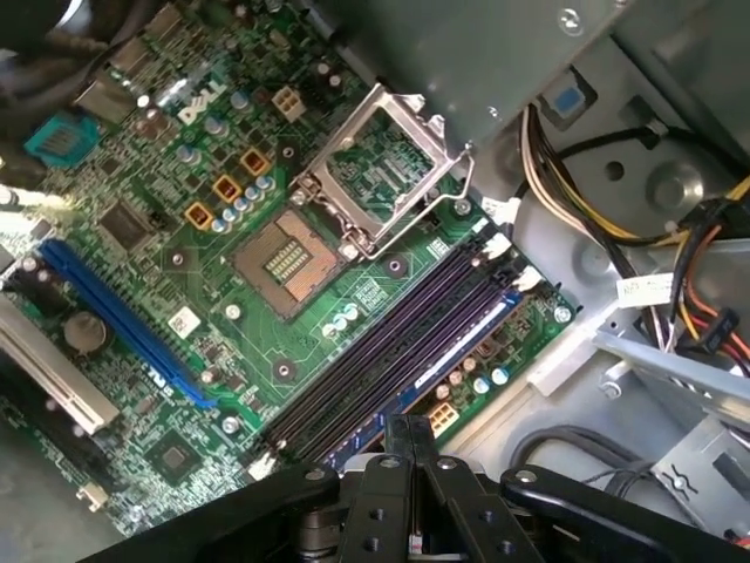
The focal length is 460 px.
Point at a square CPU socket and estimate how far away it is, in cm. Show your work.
Location: (287, 264)
Edges: (258, 232), (316, 292)
Span in pixels = √((316 - 258)² + (292 - 232)²) = 83 px
True span ≈ 4.0 cm
Distance = focal length · true span / span in pixels = 460 · 4.0 / 83 = 22.2 cm
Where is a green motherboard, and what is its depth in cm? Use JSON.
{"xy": [236, 176], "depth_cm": 22.3}
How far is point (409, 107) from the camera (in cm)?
19.5
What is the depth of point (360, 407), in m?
0.225
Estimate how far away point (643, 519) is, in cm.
8.8
